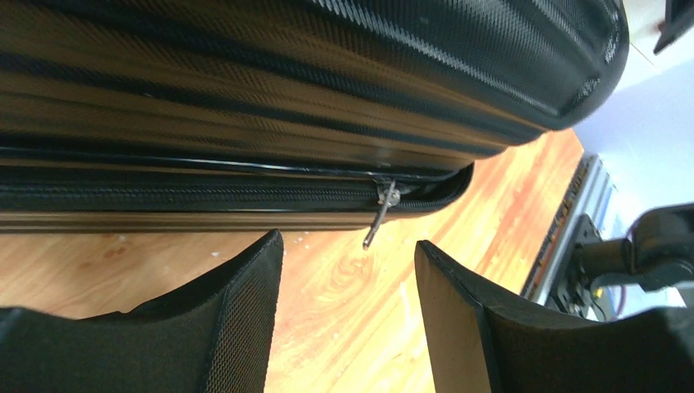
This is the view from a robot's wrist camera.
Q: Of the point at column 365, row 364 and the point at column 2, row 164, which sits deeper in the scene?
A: the point at column 365, row 364
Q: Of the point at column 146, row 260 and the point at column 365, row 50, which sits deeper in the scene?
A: the point at column 146, row 260
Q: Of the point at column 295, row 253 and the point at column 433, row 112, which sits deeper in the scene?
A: the point at column 295, row 253
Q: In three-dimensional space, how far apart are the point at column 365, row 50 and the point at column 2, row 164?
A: approximately 10.5 centimeters
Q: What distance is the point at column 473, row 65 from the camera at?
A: approximately 9.7 centimeters
